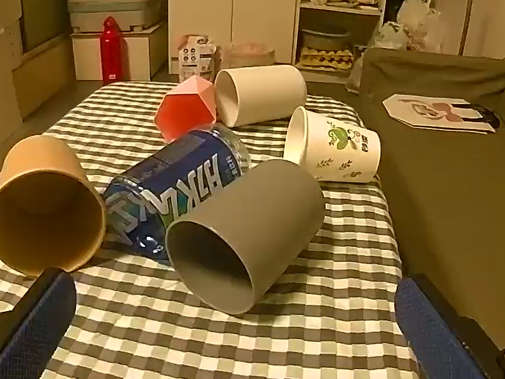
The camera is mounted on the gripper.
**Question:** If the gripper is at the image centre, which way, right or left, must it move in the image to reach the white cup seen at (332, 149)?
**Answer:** Right.

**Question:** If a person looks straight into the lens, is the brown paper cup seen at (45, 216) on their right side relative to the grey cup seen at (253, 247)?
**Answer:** Yes.

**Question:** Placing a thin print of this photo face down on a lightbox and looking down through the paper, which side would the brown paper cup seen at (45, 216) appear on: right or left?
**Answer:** Right.

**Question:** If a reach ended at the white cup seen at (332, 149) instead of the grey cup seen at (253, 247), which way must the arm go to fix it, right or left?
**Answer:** Left.

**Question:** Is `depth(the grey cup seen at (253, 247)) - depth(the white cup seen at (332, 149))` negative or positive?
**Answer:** Negative.

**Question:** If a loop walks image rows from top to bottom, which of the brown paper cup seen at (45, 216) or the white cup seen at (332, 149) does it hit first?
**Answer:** The white cup.

